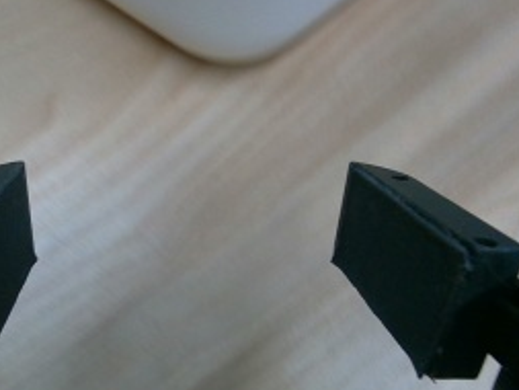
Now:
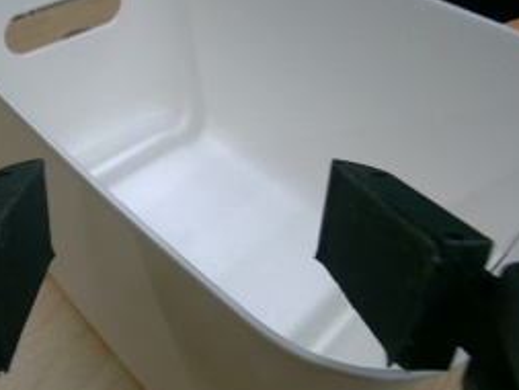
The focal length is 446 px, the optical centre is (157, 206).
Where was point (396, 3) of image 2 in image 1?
out of view
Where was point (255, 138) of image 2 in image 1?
out of view
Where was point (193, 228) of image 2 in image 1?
out of view
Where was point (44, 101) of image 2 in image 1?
out of view
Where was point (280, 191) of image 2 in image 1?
out of view
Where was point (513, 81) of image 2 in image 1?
out of view
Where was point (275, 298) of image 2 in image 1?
out of view
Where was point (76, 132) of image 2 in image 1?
out of view
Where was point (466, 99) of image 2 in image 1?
out of view
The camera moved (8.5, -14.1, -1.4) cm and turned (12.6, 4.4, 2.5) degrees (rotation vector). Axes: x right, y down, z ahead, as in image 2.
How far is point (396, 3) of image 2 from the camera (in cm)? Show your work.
Match in image 1: out of view, so can't triangulate
Depth ≈ 23.4 cm
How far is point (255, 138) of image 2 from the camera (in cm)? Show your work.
Match in image 1: out of view, so can't triangulate
Depth ≈ 33.2 cm
